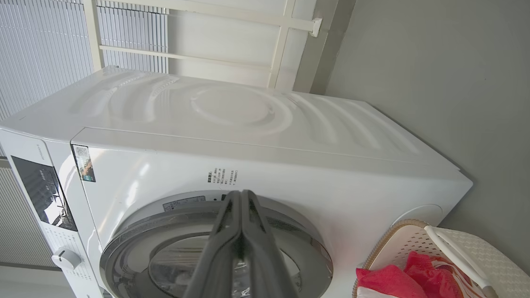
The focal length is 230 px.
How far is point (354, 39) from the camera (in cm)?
81.7
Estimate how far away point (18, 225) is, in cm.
155.2
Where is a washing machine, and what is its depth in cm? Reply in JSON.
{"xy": [132, 149], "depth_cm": 34.7}
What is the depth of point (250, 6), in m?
0.962
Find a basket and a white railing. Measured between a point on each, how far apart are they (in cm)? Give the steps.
Basket: at (411, 236), depth ~ 40.7 cm
White railing: at (283, 21), depth ~ 94.1 cm
Offset across the image ~ 71.2 cm
Depth offset = 94.1 - 40.7 = 53.4 cm
Straight-line distance = sqrt(offset across the image**2 + depth offset**2) = sqrt(71.2**2 + 53.4**2) = 89.0 cm
